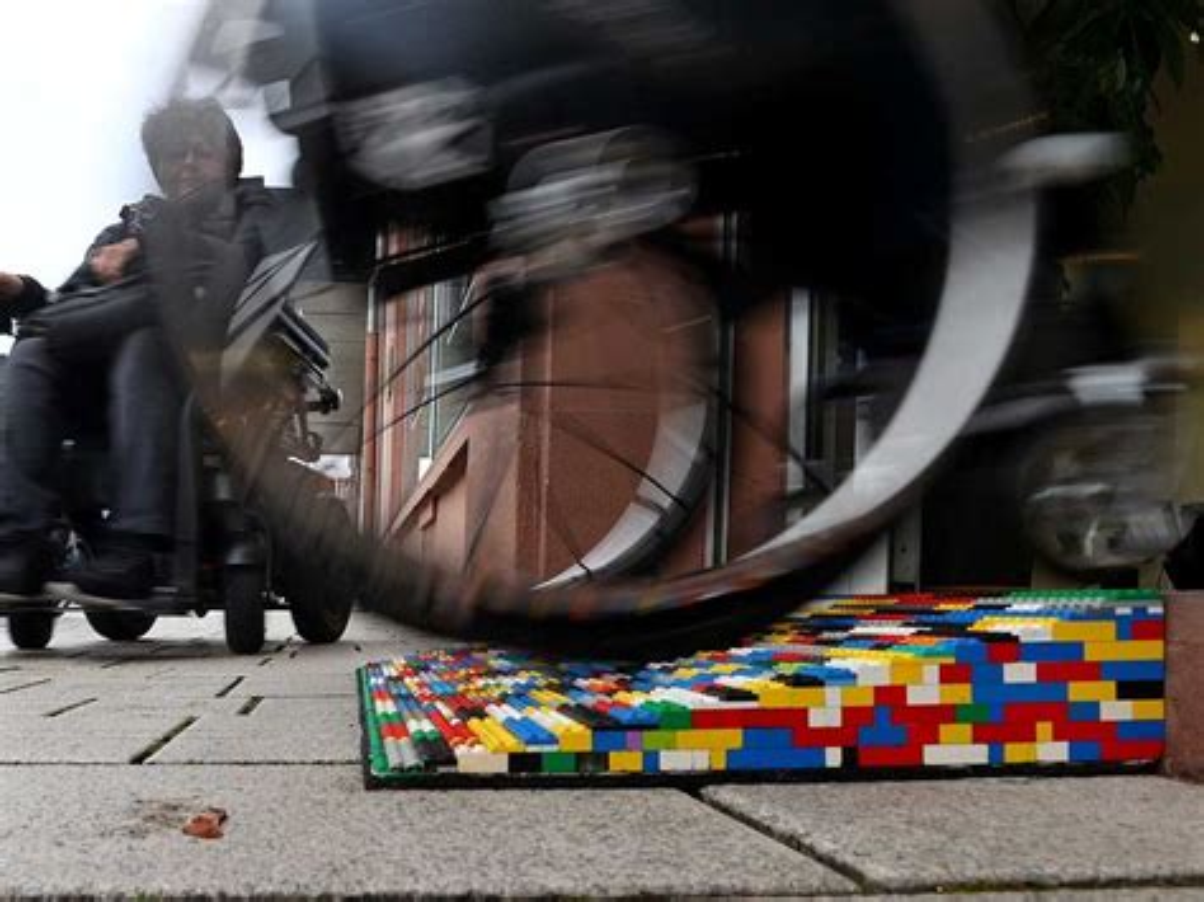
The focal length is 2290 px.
Question: What length does the yellow lego brick at pixel (1126, 651) have (inches)? Just the number.
Answer: 1.3

